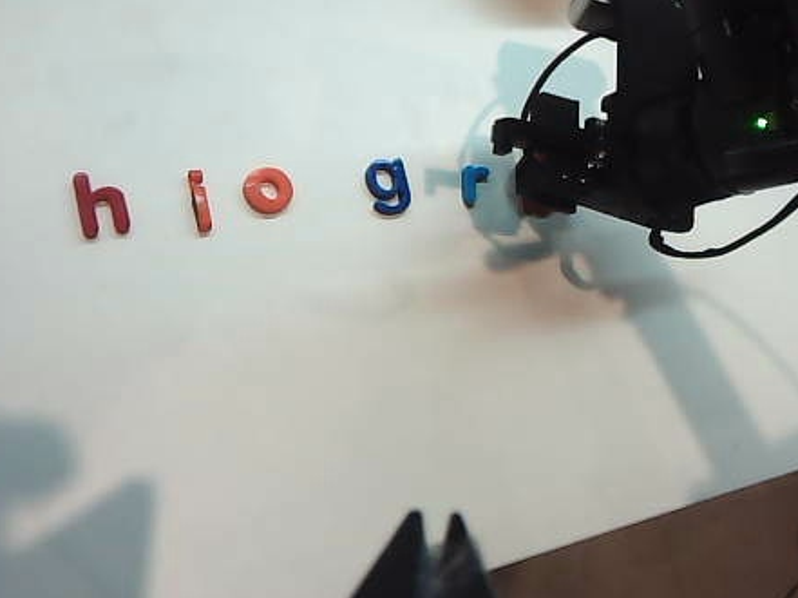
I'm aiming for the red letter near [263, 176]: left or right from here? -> Left
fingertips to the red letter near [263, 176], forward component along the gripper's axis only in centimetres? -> 32.2 cm
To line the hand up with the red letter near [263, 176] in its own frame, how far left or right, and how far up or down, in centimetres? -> 12.5 cm left, 11.3 cm down
